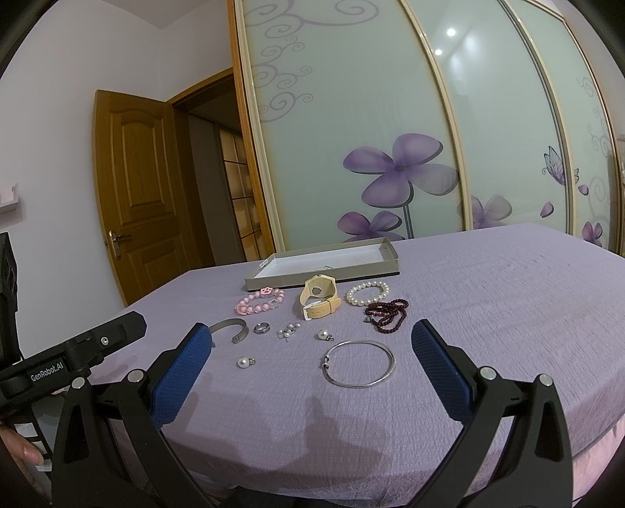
Report the depth difference of the point at x=185, y=123 with respect to the point at x=398, y=175.
(a) 34.4 in
(b) 73.2 in
Answer: a
What distance is the point at x=412, y=291 from the camera at?
(a) 2.7 in
(b) 5.9 in
(c) 1.2 in
(d) 13.1 in
Answer: d
What is the depth value of the point at x=150, y=138?
(a) 52.7 in
(b) 19.1 in
(c) 87.6 in
(d) 31.7 in
Answer: a
What depth would a depth sensor at the camera report for the point at x=383, y=455?
(a) 3.0 in
(b) 4.4 in
Answer: b
